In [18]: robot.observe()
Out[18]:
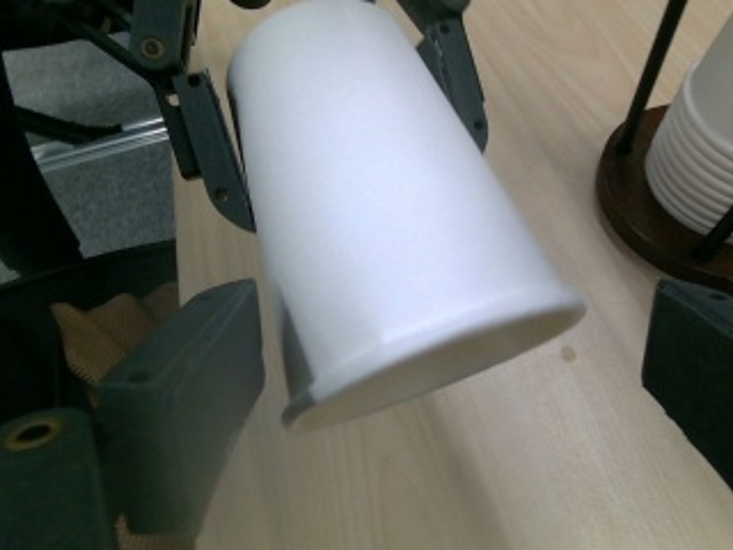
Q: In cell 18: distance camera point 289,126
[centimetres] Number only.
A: 10.9
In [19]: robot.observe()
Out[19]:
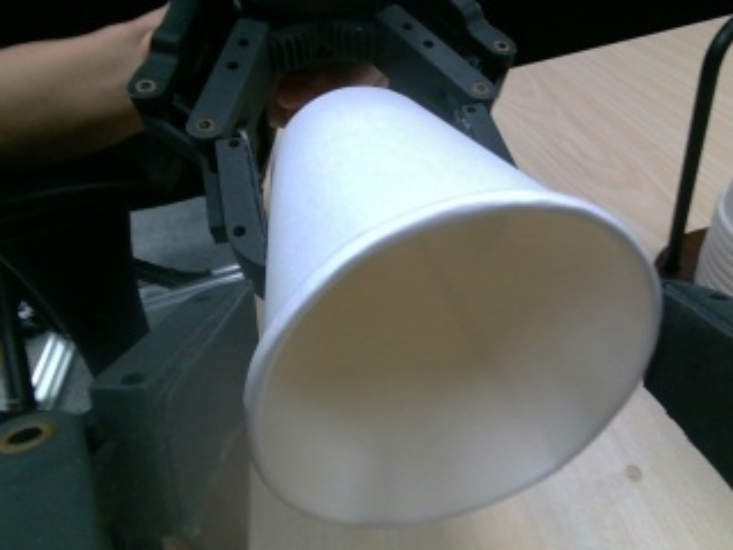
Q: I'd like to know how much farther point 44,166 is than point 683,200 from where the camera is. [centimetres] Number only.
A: 14.2
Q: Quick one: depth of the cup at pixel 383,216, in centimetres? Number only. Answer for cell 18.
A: 9.0
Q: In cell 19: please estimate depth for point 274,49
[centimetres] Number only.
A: 16.2
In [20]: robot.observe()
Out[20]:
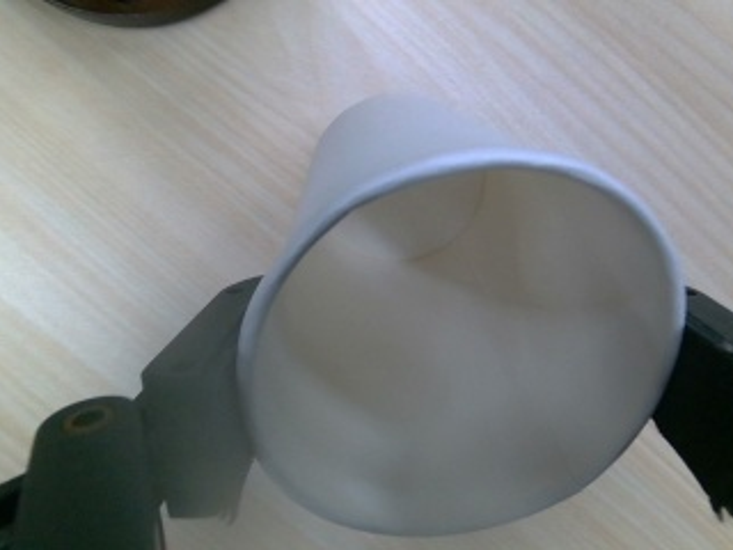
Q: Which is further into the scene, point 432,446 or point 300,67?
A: point 300,67
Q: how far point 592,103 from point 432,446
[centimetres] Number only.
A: 13.8
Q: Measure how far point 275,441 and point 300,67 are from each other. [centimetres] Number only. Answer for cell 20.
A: 13.5
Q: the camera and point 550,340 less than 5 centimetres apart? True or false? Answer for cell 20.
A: false
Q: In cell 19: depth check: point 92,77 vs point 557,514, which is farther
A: point 92,77
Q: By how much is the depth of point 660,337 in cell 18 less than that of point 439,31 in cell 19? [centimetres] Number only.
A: 8.4
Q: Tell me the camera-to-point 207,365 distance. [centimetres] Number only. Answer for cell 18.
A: 7.0
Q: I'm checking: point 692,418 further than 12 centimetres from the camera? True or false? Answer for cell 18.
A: false
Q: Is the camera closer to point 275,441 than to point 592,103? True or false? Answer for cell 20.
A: true
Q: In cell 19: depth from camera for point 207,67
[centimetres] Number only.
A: 15.8
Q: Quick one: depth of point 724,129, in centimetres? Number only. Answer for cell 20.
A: 17.0
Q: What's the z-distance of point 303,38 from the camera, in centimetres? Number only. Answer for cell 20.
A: 17.1
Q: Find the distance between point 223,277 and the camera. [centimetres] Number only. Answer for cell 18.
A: 23.2
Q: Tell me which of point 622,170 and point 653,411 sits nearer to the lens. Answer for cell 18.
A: point 653,411
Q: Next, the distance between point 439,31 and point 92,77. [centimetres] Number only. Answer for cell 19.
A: 23.5
